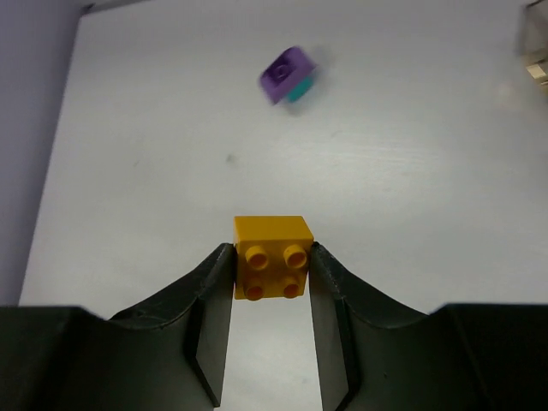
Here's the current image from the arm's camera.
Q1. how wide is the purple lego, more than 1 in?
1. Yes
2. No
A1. 1

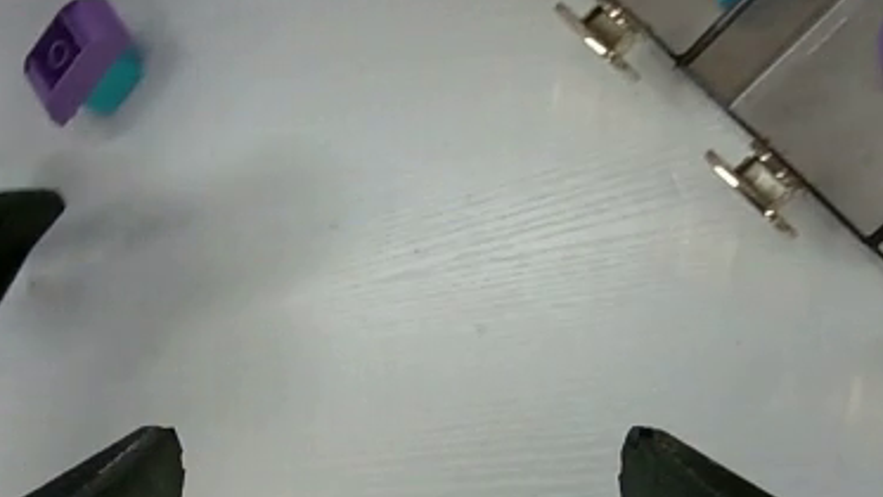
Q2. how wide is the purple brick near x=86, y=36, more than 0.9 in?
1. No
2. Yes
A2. 2

